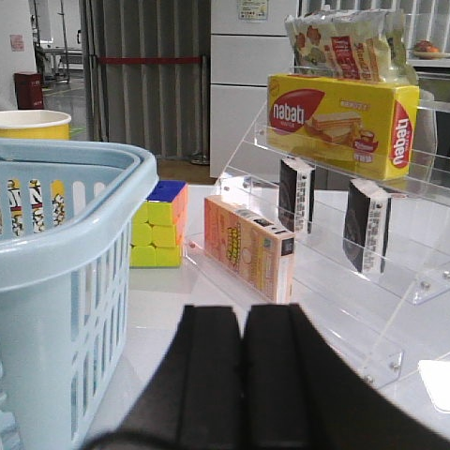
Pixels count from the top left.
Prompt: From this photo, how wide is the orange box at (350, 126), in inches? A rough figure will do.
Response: It's about 4 in across.

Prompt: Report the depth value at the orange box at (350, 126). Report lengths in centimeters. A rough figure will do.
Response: Roughly 48 cm.

